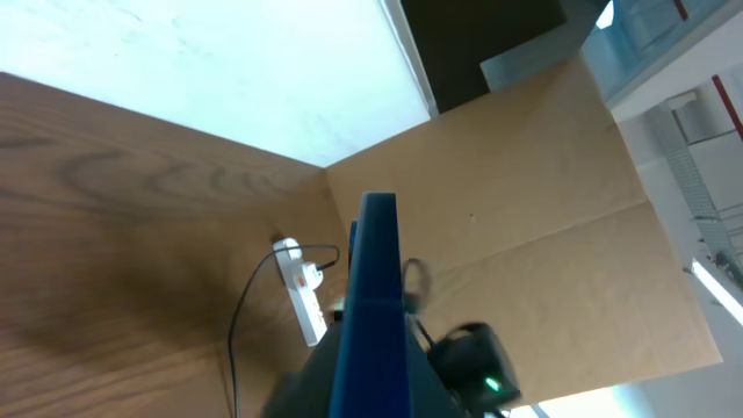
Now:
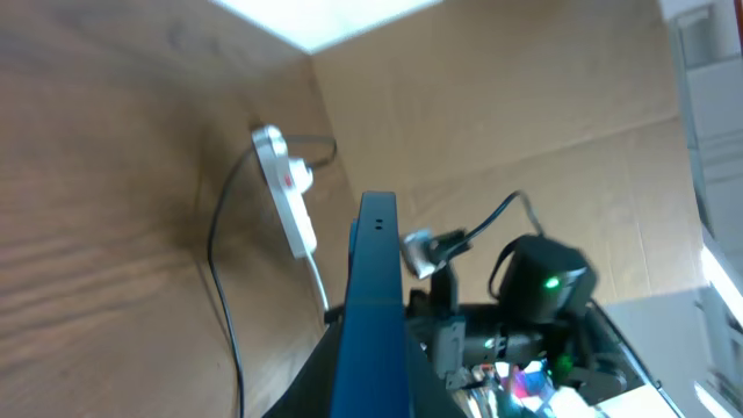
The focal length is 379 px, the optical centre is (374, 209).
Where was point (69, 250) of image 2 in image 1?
[138, 343]
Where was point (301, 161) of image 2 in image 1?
[312, 265]
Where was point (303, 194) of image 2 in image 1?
[315, 290]
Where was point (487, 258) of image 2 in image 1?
hidden
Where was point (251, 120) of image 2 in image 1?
[272, 234]
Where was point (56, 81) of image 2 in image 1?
[138, 226]
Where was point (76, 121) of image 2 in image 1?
[148, 251]
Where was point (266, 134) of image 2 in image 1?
[284, 244]
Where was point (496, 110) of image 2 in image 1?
[486, 206]
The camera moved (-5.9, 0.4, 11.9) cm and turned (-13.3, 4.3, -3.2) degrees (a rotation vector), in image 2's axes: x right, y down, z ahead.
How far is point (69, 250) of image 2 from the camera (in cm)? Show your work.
Match in image 1: (138, 343)
Lens distortion: small
Corrected for the turn = (138, 343) rotated by (13.3, -4.3, 3.2) degrees = (105, 240)
Parallax in x = 105 - 69 = 36 px
Pixels from centre = 105 - 374 = -269 px
Depth = (focal length * move right - pixels from centre * move ahead) / parallax = (379 * (-5.9) - (-269) * 11.9) / 36 = (-2236.1 - (-3201.1)) / 36 = 965 / 36 = 26.8 cm
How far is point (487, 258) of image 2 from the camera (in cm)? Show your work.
Match in image 1: hidden, so can't triangulate
Estimated depth ~ 98.2 cm
